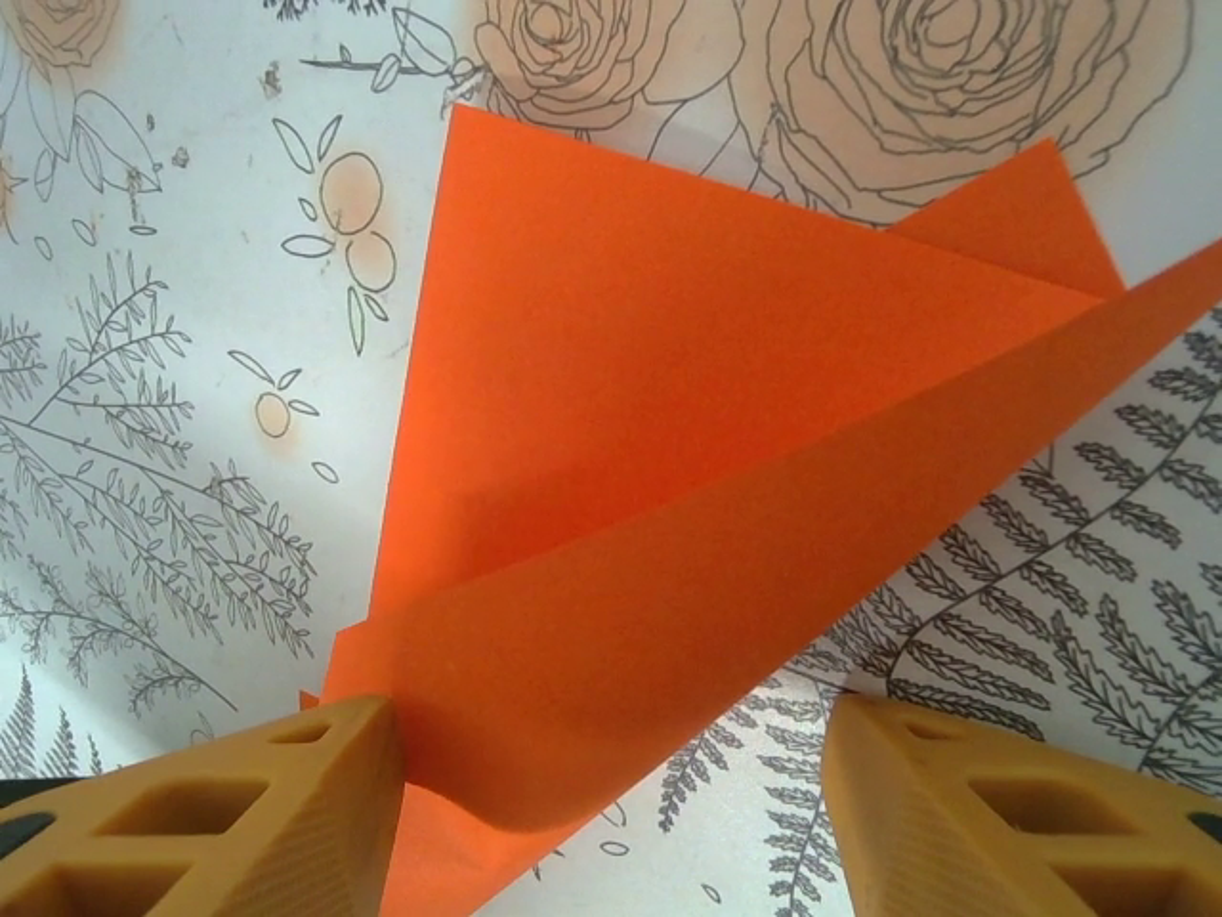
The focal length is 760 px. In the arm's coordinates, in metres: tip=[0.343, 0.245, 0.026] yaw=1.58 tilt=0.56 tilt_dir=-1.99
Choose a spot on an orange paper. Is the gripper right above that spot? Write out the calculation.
Orange paper: at (701, 402)
Where the gripper would land: (617, 731)
Error right in the picture ≈ 0.006 m
Error up in the picture ≈ 0.041 m
Picture right, in the arm's axes = (cos(yaw), sin(yaw)) = (cos(1.58), sin(1.58)) = (-0.009, 1.000)
Picture up, in the arm's axes = (-sin(yaw), cos(yaw)) = (-1.000, -0.009)
Move = error right × picture right + error up × picture up = 0.006 × (-0.009, 1.000) + 0.041 × (-1.000, -0.009) = (-0.041, 0.006) m
Goal = tip + move = (0.343, 0.245) + (-0.041, 0.006) = (0.302, 0.251) m
Length of the move = √((-0.041)² + 0.006²) = 0.041 m
Lined up (within 0.02 m)? 0.041 ≥ 0.02, so no
